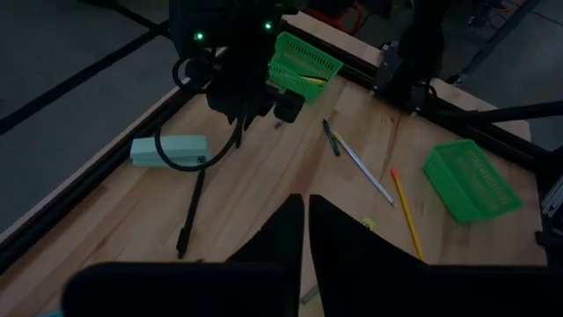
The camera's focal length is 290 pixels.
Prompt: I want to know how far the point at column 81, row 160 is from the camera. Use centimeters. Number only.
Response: 130.2

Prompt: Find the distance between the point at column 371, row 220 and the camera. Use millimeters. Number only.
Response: 479

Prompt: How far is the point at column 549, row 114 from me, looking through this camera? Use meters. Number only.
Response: 0.546

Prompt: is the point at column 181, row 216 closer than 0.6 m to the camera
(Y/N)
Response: Y

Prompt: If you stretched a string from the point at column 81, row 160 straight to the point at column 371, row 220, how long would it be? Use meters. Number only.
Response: 1.362

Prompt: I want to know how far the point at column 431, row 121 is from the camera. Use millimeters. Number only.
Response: 663

